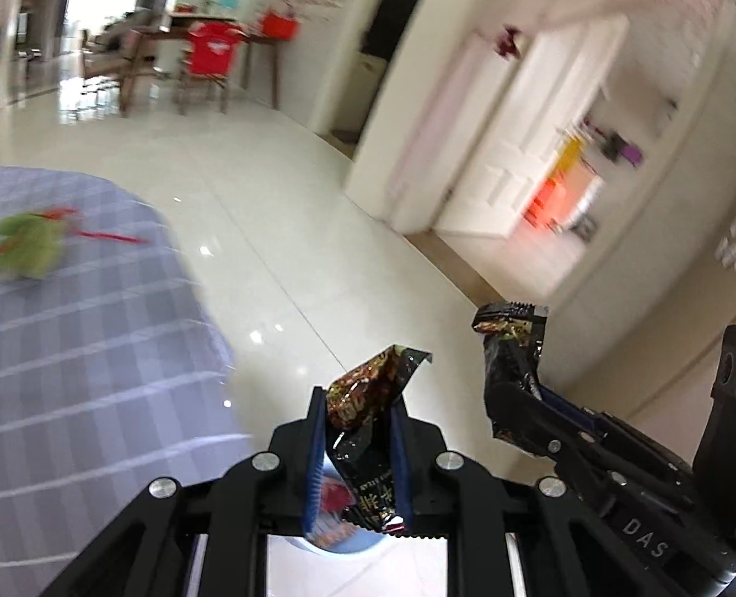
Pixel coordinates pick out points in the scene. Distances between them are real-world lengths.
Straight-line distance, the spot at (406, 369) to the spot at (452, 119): 155 centimetres.
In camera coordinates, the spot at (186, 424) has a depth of 15 centimetres.
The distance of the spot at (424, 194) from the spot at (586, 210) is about 310 centimetres.
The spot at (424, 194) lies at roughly 169 centimetres from the camera.
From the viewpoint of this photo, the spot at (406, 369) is 12 centimetres away.
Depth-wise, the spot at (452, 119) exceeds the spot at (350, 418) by 125 centimetres.
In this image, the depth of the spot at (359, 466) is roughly 11 centimetres.
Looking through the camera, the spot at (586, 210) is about 351 centimetres away.
